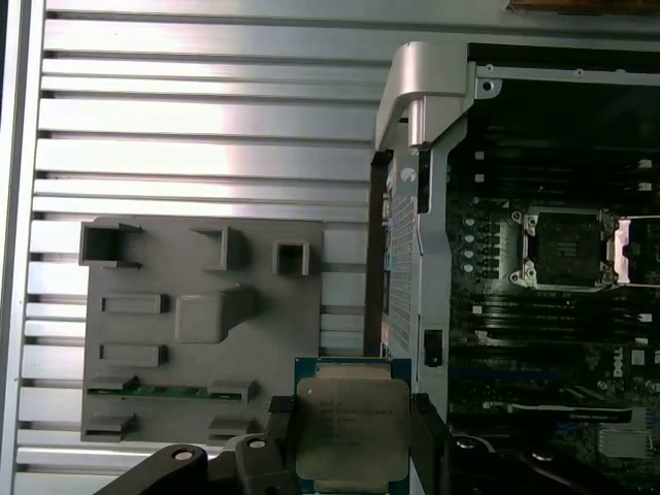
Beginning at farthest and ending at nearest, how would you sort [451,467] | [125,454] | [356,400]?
1. [125,454]
2. [356,400]
3. [451,467]

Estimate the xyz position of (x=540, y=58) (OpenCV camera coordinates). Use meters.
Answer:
(0.117, -0.106, 0.222)

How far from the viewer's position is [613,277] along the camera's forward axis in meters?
0.362

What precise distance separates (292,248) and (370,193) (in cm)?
8.8

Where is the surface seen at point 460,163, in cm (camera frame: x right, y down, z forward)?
(11.8, -7.9, 36.6)

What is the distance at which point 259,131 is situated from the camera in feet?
1.295

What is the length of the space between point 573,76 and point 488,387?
233mm

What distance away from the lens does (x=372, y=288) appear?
370 mm

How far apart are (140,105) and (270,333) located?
255 millimetres

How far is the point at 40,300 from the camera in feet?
1.279

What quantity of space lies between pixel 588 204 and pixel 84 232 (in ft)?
1.455

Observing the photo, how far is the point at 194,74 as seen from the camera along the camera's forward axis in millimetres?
398

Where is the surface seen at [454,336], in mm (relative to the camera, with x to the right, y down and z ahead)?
(112, 76, 364)

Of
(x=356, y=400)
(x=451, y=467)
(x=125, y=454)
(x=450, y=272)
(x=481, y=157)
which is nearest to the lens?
(x=451, y=467)

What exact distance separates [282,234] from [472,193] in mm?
178

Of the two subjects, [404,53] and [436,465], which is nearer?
[436,465]

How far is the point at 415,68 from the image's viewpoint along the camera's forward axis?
22.5cm

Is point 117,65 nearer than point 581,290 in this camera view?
No

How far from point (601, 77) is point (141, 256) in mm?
376

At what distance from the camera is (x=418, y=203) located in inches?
9.28

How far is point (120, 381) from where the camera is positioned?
0.363m

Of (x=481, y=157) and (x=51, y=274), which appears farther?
(x=51, y=274)

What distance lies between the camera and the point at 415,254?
23.4 cm
